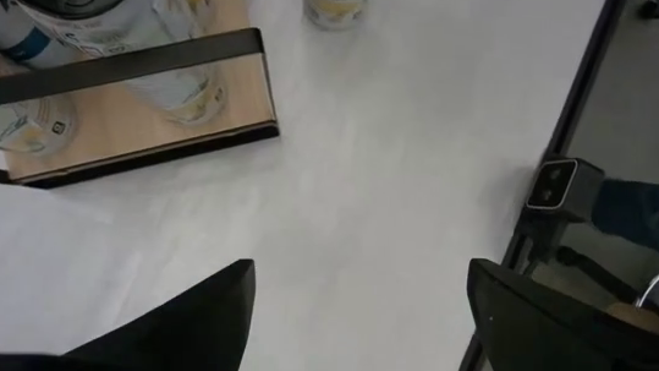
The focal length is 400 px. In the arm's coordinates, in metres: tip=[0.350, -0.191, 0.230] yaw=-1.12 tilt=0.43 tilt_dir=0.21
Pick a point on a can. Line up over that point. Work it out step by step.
Can: pixel (28, 126)
Where the gripper would land: (305, 247)
Offset right in the image ≈ -0.179 m
Offset up in the image ≈ 0.079 m
Image right, in the arm's axes = (cos(yaw), sin(yaw)) = (cos(-1.12), sin(-1.12)) = (0.436, -0.900)
Image up, in the arm's axes = (-sin(yaw), cos(yaw)) = (0.900, 0.436)
Move = offset right * image right + offset up * image up = -0.179 * (0.436, -0.900) + 0.079 * (0.900, 0.436) = (-0.007, 0.196) m
Target = tip + move = (0.350, -0.191) + (-0.007, 0.196) = (0.343, 0.005) m
Distance to move = sqrt((-0.007)^2 + 0.196^2) = 0.196 m
Lined up before the move (within 0.02 m)? 0.196 >= 0.02, so no
